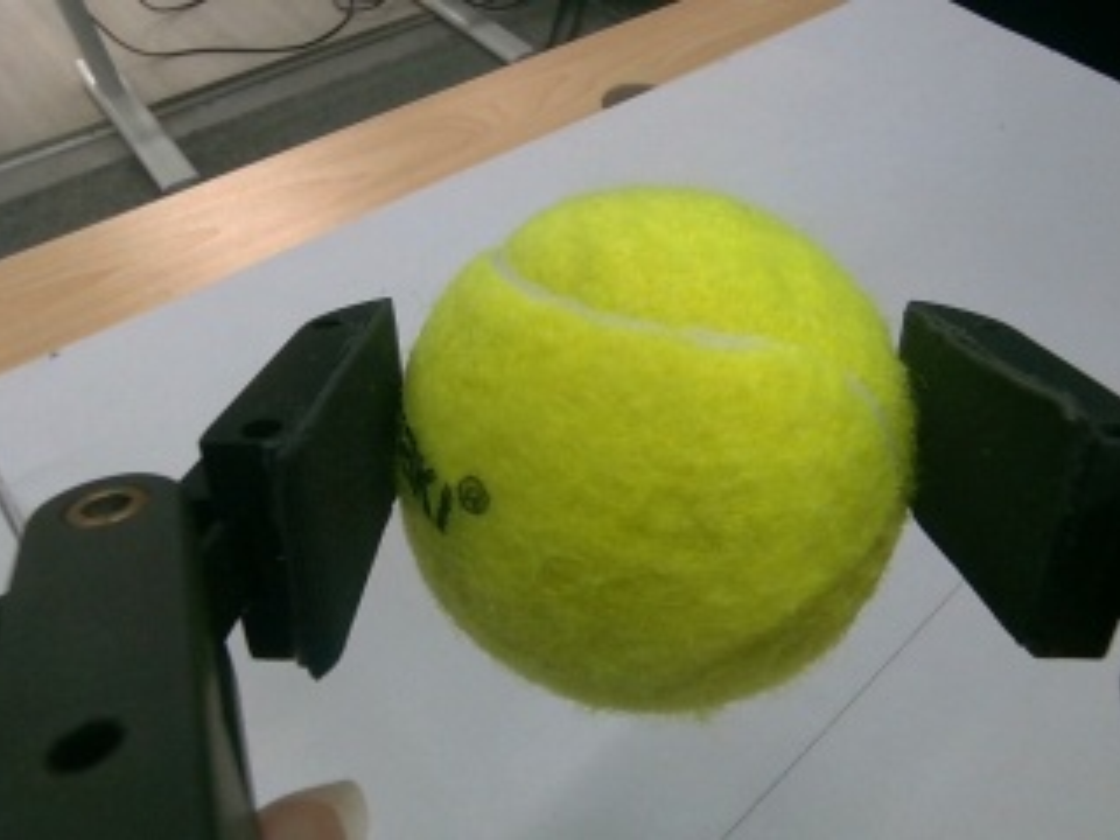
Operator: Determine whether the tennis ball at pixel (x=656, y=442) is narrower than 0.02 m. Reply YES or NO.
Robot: NO
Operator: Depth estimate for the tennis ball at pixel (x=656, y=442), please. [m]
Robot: 0.066
